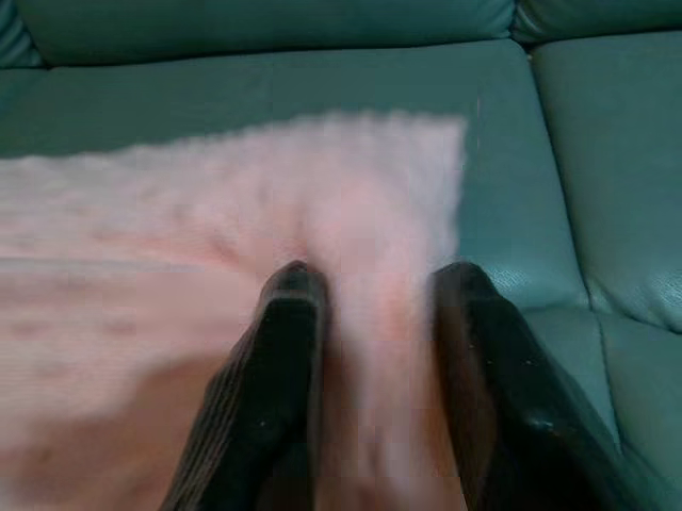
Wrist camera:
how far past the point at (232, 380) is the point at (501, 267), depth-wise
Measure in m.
0.230 m
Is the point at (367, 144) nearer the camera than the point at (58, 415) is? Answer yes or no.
No
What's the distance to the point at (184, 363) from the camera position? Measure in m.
0.095 m
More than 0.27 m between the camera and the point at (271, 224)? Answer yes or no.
No
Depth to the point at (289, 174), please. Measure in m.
0.125 m
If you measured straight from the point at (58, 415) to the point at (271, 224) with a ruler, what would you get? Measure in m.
0.064 m
